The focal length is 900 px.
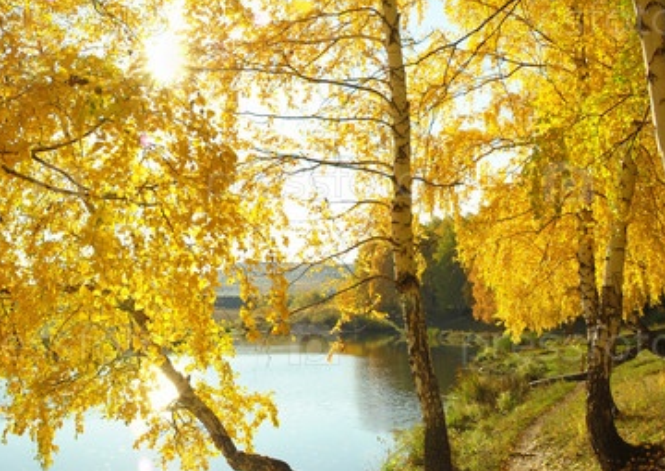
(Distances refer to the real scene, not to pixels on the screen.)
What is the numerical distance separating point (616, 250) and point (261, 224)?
3.85 m

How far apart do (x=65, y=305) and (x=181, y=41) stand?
243 cm

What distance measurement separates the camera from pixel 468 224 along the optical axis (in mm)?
10687

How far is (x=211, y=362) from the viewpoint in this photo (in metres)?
6.34

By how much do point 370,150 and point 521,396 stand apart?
11829 mm

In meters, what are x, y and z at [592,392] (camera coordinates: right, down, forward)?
(2.43, 1.47, 9.50)

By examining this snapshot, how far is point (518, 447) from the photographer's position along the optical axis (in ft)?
46.0

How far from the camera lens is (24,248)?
5.50 metres

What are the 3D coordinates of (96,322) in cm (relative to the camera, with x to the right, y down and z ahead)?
(-176, 65, 664)

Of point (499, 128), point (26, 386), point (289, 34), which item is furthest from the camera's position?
point (499, 128)

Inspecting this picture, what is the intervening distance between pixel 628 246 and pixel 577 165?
3864 millimetres

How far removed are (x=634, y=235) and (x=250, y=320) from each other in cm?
650

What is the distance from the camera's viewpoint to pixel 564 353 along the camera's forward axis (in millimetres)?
28224

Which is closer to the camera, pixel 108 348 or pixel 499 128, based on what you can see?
pixel 108 348

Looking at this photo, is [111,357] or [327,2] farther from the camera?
[327,2]

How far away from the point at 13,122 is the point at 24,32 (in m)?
1.09

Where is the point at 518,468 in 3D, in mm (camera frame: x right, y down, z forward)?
(2235, 2873, 12291)

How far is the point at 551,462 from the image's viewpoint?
37.9ft

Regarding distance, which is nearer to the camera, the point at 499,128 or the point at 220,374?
the point at 220,374

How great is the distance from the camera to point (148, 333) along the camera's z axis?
6.88m

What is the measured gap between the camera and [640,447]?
950cm

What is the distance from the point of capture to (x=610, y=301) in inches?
402

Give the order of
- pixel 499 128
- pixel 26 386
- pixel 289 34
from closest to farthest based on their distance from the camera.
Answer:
1. pixel 26 386
2. pixel 289 34
3. pixel 499 128
